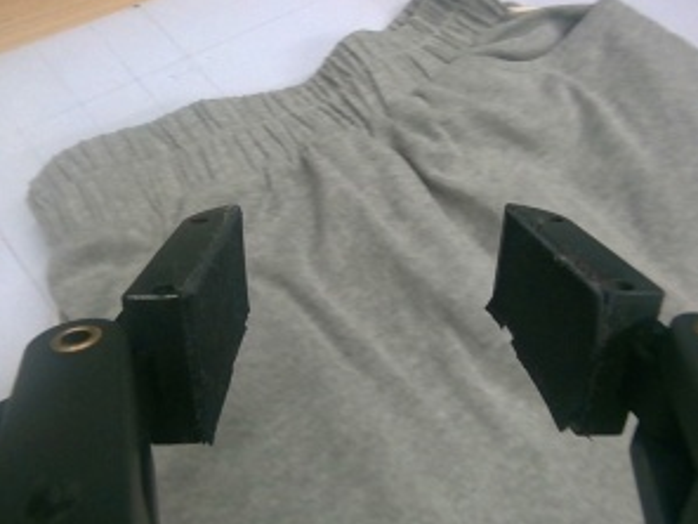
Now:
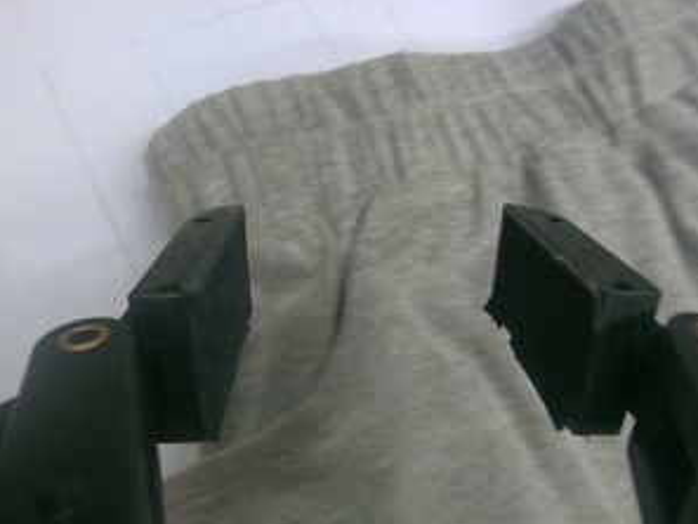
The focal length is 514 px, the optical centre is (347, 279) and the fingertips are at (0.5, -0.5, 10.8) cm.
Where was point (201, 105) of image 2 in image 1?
[59, 156]
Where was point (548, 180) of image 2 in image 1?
[318, 162]
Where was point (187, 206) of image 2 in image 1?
[56, 221]
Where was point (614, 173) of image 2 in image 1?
[366, 149]
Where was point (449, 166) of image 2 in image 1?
[246, 166]
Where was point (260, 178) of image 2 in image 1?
[107, 194]
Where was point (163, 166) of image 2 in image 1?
[38, 200]
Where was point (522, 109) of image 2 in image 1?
[299, 122]
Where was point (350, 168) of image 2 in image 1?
[175, 181]
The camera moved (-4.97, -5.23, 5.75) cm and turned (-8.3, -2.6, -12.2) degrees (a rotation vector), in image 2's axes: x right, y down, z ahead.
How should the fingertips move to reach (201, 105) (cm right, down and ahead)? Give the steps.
Match in image 1: (59, 156)
Lens distortion: small
With the camera's turn undone = (59, 156) rotated by (8.3, 2.6, 12.2) degrees = (115, 19)
Disparity in x = 115 - 201 = -86 px
Pixels from centre = 115 - 347 = -232 px
Depth = (focal length × move right - pixels from centre × move ahead) / disparity = (514 × (-4.97) - (-232) × 5.75) / (-86) = (-2554.58 - (-1334)) / (-86) = -1220.58 / (-86) = 14.2 cm
Right of the camera = (x - centre x) × depth / focal length = (201 - 347) × 14.2 / 514 = -4.0 cm
Down from the camera = (y - centre y) × depth / focal length = (105 - 279) × 14.2 / 514 = -4.8 cm
Offset = (right, down, depth) - fingertips = (-4.0, -4.8, 14.2) - (0.5, -0.5, 10.8) = (-4.5, -4.3, 3.4) cm
Between the fingers? no
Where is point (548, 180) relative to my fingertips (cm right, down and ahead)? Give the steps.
Match in image 1: (318, 162)
Lens distortion: small
With the camera's turn undone = (318, 162) rotated by (8.3, 2.6, 12.2) degrees = (375, 80)
Disparity in x = 375 - 548 = -173 px
Pixels from centre = 375 - 347 = 28 px
Depth = (focal length × move right - pixels from centre × move ahead) / disparity = (514 × (-4.97) - 28 × 5.75) / (-173) = (-2554.58 - 161) / (-173) = -2715.58 / (-173) = 15.7 cm
Right of the camera = (x - centre x) × depth / focal length = (548 - 347) × 15.7 / 514 = 6.1 cm
Down from the camera = (y - centre y) × depth / focal length = (180 - 279) × 15.7 / 514 = -3.0 cm
Offset = (right, down, depth) - fingertips = (6.1, -3.0, 15.7) - (0.5, -0.5, 10.8) = (5.6, -2.5, 4.9) cm
Between the fingers? no
